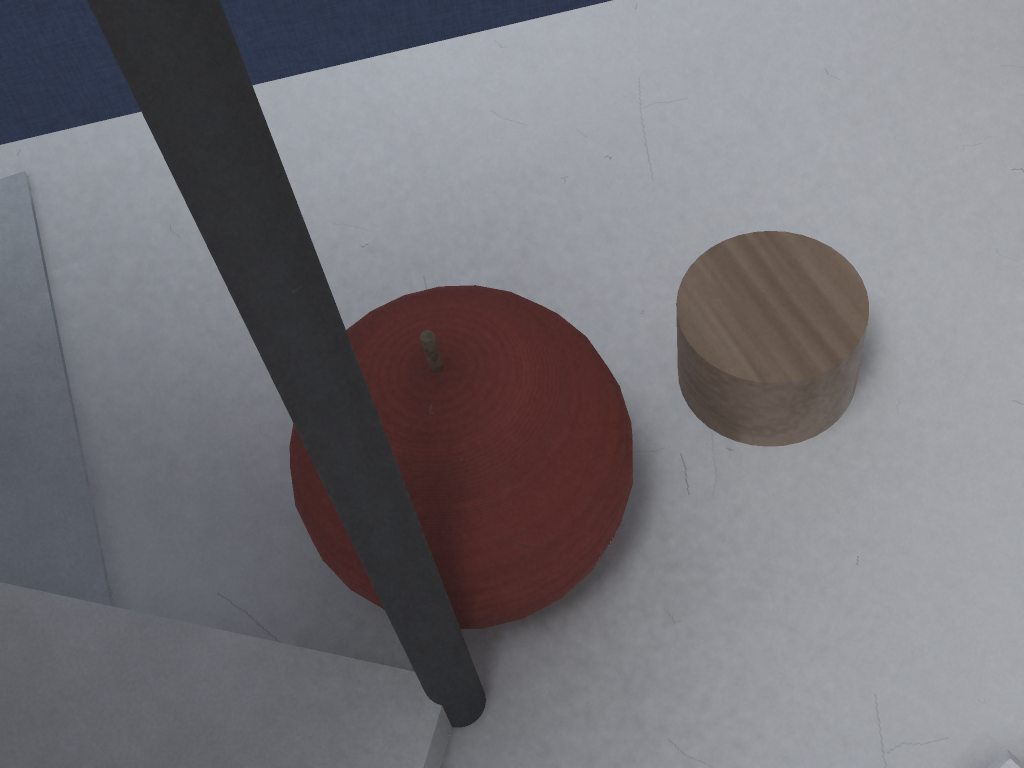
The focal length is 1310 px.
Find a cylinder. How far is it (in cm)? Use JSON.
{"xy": [770, 337], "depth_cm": 28.1}
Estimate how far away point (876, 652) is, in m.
0.267
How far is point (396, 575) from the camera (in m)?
0.207
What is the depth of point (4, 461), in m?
0.316
